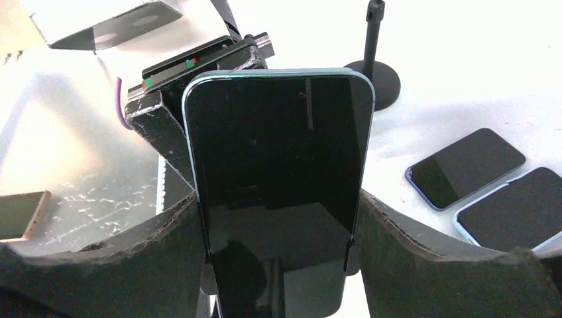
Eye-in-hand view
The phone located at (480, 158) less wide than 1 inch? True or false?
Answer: False.
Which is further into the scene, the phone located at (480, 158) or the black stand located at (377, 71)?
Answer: The black stand.
